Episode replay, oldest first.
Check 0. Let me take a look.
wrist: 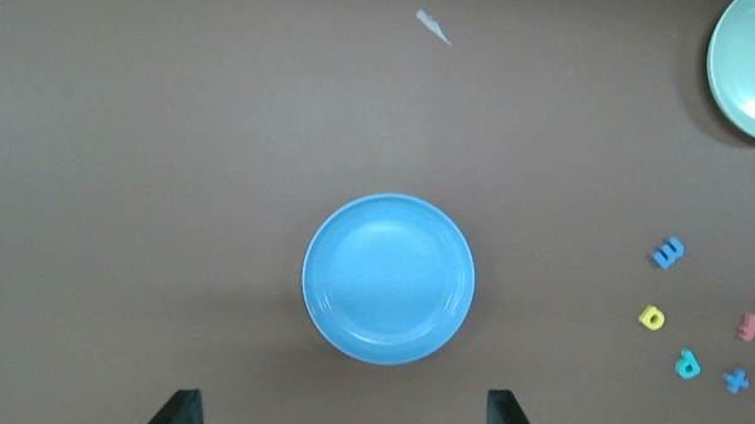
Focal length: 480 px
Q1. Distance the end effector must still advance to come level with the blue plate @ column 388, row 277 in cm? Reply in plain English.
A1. Roughly 40.8 cm ahead of the tips.

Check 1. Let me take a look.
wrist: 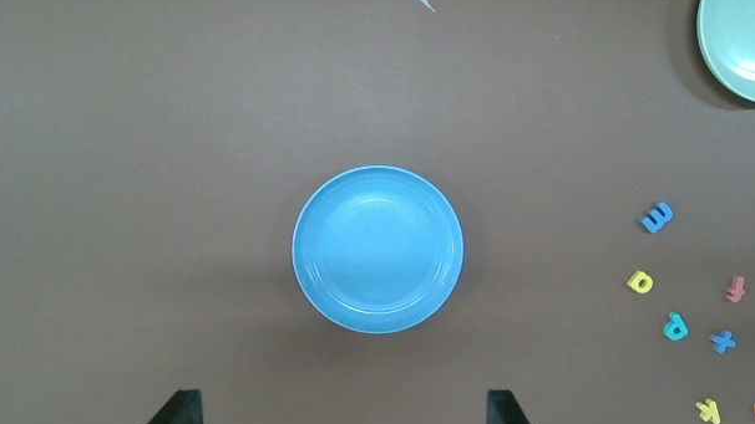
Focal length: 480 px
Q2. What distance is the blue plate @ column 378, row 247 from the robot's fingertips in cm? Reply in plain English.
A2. The blue plate @ column 378, row 247 is 41.6 cm away.

